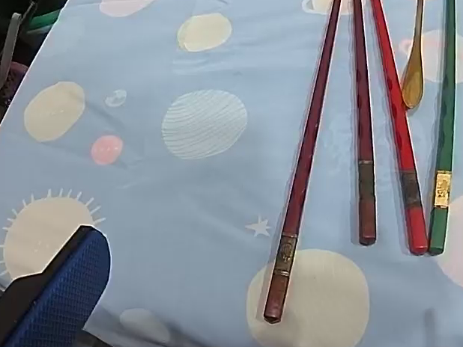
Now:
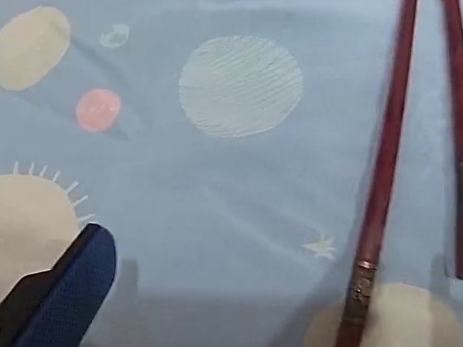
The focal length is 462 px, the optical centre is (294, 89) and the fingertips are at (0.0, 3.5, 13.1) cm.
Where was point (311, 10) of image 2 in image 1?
[254, 67]
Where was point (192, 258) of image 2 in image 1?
[172, 242]
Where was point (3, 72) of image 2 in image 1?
[36, 130]
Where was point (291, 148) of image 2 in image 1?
[241, 163]
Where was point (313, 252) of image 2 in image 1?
[253, 231]
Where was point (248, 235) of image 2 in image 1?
[209, 223]
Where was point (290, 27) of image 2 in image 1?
[239, 80]
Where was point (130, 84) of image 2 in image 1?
[128, 130]
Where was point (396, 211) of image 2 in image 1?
[312, 198]
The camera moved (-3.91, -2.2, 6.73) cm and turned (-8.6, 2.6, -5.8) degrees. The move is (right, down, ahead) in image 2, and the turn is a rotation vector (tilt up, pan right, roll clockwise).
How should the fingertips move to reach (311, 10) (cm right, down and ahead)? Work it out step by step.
Same point in image 1: (254, 67)
Lens distortion: small
Corrected for the turn = (254, 67) rotated by (8.6, -2.6, 5.8) degrees = (238, -9)
Shift in x = 238 - 311 = -73 px
Pixels from centre = 238 - 294 = -56 px
Depth = (focal length * move right - pixels from centre * move ahead) / shift = (462 * (-3.91) - (-56) * 6.73) / (-73) = (-1806.42 - (-376.88)) / (-73) = -1429.54 / (-73) = 19.6 cm
Right of the camera = (x - centre x) * depth / focal length = (311 - 294) * 19.6 / 462 = 0.7 cm
Down from the camera = (y - centre y) * depth / focal length = (10 - 89) * 19.6 / 462 = -3.4 cm
Offset = (right, down, depth) - fingertips = (0.7, -3.4, 19.6) - (0.0, 3.5, 13.1) = (0.7, -6.9, 6.5) cm
Is that point where the fingertips would close? no
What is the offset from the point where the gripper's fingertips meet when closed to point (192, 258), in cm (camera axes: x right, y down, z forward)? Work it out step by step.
Same point in image 1: (172, 242)
Lens distortion: large, but it mostly cancels out here
Corrected for the turn = (172, 242) rotated by (8.6, -2.6, 5.8) degrees = (143, 156)
Shift in y = 156 - 258 = -102 px
Pixels from centre = 156 - 89 = 67 px
Depth = (focal length * move down - pixels from centre * move ahead) / shift = (462 * (-2.2) - 67 * 6.73) / (-102) = (-1016.4 - 450.91) / (-102) = -1467.31 / (-102) = 14.4 cm
Right of the camera ~ -3.4 cm
Down from the camera ~ 5.6 cm
Offset = (right, down, depth) - fingertips = (-3.4, 5.6, 14.4) - (0.0, 3.5, 13.1) = (-3.4, 2.1, 1.3) cm
Is that point where the fingertips would close? no
